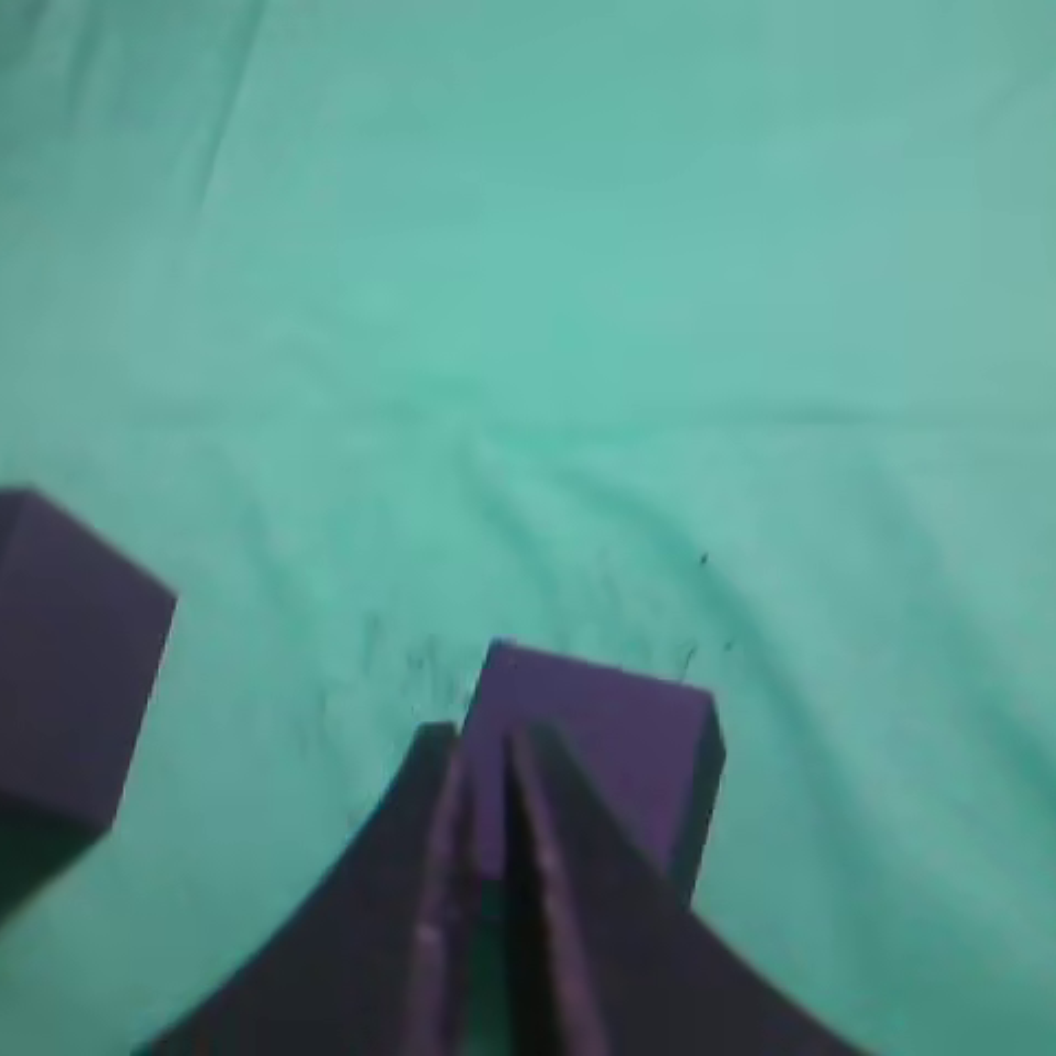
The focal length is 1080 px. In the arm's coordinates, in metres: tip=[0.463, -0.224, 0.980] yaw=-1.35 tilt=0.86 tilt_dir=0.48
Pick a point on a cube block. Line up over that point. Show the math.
Cube block: at (601, 727)
Spot straight below the gripper: (635, 819)
Gap right in the image ≈ -0.007 m
Gap up in the image ≈ 0.021 m
Image right, in the arm's axes = (cos(yaw), sin(yaw)) = (cos(-1.35), sin(-1.35)) = (0.219, -0.976)
Image up, in the arm's axes = (-sin(yaw), cos(yaw)) = (0.976, 0.219)
Move = gap right · image right + gap up · image up = -0.007 · (0.219, -0.976) + 0.021 · (0.976, 0.219) = (0.019, 0.011) m
New position = tip + move = (0.463, -0.224) + (0.019, 0.011) = (0.482, -0.213) m
Length of the move = √(0.019² + 0.011²) = 0.022 m
Already lined up (within 0.02 m)? 0.022 ≥ 0.02, so no
